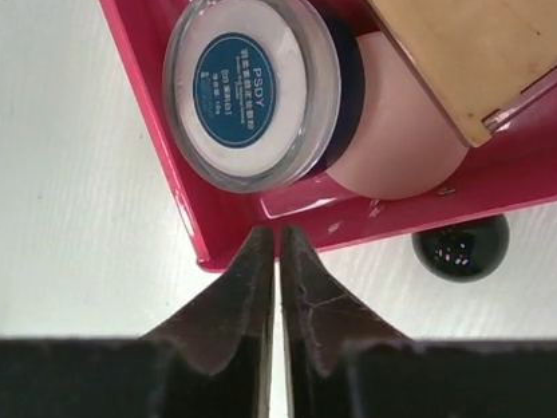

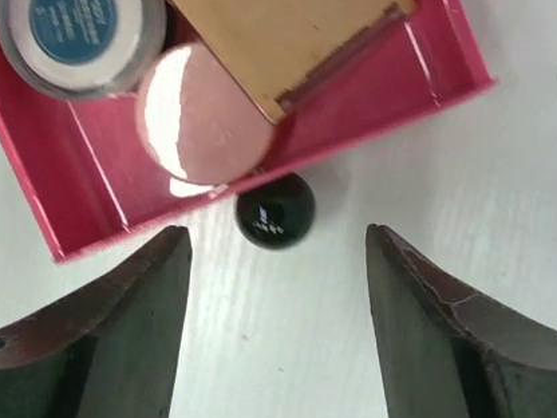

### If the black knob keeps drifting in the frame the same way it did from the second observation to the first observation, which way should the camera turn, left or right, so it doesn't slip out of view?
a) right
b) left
a)

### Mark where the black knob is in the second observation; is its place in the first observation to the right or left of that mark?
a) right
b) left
a)

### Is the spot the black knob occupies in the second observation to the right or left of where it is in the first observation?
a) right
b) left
b)

